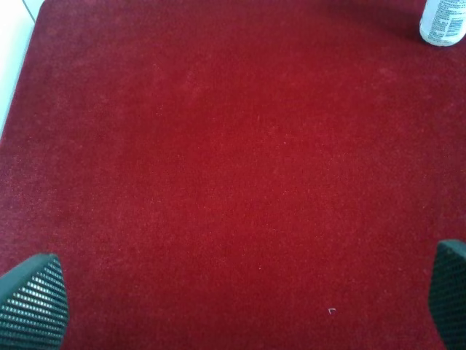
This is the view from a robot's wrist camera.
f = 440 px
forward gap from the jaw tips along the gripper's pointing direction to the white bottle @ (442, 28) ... 38.9 cm.
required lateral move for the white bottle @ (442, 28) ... Right.
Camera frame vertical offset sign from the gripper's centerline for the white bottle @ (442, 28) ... Up.
